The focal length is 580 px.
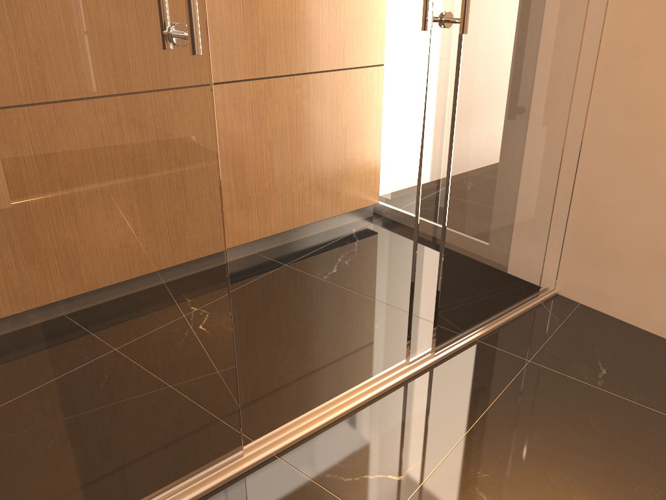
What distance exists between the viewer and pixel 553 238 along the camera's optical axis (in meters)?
2.58

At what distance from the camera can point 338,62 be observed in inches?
120

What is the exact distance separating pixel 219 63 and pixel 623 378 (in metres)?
2.14

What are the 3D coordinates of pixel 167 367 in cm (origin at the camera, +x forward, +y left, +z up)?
(150, 43, -30)

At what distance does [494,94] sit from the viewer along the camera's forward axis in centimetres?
196

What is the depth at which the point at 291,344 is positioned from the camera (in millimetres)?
2380

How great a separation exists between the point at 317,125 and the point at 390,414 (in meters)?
1.68

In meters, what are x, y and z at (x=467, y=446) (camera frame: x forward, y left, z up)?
(1.86, -0.43, -0.63)

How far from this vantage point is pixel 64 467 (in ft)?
4.58

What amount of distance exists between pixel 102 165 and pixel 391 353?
4.75ft

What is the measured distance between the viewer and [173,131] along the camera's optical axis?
4.26 ft

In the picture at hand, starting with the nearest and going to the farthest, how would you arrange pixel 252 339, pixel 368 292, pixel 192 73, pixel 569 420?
pixel 192 73 → pixel 569 420 → pixel 252 339 → pixel 368 292

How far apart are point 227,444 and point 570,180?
1792 millimetres

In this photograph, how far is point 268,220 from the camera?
3094mm

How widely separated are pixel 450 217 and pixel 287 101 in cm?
127

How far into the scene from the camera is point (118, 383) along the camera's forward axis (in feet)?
4.65

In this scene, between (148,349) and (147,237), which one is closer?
(147,237)

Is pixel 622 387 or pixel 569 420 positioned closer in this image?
pixel 569 420

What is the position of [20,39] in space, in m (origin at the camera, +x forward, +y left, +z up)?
(1.05, 0.57, 0.38)

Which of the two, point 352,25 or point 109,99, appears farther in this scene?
point 352,25

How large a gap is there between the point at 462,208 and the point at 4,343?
4.82ft

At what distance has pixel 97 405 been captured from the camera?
140 cm

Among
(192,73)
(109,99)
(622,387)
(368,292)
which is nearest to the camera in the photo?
(109,99)
